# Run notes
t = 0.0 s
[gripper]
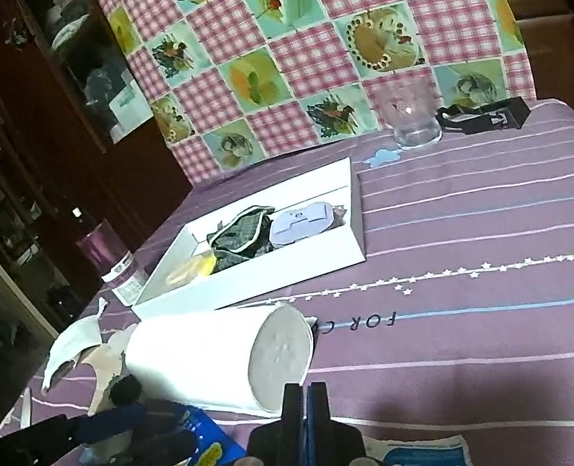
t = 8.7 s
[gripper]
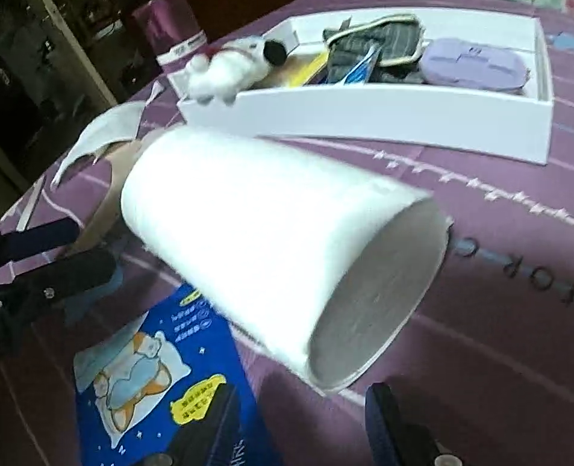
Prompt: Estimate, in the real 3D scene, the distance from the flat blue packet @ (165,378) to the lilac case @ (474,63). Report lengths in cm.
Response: 23.5 cm

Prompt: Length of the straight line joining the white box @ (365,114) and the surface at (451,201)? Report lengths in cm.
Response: 7.7 cm

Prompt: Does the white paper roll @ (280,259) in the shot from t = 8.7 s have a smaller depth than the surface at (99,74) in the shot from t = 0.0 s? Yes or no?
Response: yes

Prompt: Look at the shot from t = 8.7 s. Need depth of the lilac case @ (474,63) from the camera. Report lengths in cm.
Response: 18.1 cm

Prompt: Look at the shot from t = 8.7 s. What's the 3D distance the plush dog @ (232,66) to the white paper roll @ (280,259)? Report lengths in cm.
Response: 19.2 cm

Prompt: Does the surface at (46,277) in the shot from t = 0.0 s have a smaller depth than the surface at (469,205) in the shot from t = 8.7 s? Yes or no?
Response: no

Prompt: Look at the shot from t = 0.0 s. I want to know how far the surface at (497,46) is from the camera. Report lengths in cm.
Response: 47.1 cm

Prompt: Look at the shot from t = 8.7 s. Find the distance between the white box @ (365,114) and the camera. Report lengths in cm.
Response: 21.3 cm

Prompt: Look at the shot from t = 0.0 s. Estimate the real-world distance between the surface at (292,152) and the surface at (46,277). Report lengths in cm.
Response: 244.5 cm

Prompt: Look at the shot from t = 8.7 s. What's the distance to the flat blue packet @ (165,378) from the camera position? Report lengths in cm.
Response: 15.2 cm

